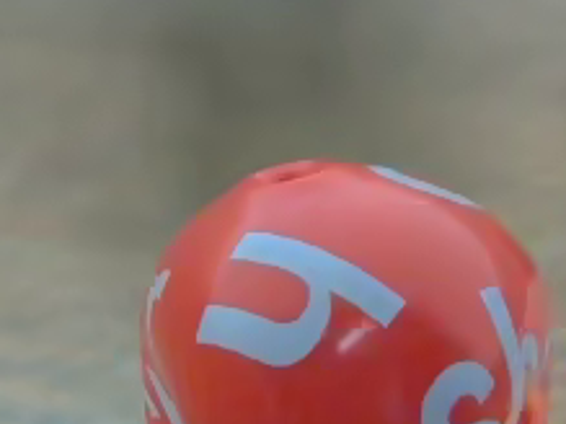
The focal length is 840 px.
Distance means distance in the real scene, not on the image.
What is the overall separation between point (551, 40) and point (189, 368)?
275 mm

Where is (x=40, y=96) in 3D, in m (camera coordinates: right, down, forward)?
(-0.084, -0.040, 0.295)

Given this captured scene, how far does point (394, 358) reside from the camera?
0.071 meters

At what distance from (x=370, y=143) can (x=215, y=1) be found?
7.8 centimetres

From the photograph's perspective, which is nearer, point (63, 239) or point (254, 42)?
point (63, 239)

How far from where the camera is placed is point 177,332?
0.083m

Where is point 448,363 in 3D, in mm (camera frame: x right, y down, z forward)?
(14, 13, 72)

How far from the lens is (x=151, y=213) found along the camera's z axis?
0.289 metres

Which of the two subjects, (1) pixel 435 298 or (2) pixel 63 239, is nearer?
(1) pixel 435 298

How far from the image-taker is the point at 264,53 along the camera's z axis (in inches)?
12.03

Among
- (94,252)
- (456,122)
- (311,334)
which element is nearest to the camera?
(311,334)

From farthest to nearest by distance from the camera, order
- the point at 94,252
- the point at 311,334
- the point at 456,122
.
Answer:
the point at 456,122
the point at 94,252
the point at 311,334

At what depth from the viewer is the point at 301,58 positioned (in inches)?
12.06

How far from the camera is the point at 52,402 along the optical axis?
27.2 cm

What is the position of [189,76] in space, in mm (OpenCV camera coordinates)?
(-33, -49, 301)

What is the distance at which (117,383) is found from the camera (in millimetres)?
275

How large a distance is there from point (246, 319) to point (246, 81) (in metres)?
0.233

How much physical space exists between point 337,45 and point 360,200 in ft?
0.771

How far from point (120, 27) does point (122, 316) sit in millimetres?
104

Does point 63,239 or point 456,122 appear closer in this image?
point 63,239

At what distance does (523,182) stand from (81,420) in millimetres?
172

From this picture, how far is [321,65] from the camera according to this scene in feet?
1.004

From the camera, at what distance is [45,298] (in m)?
0.280
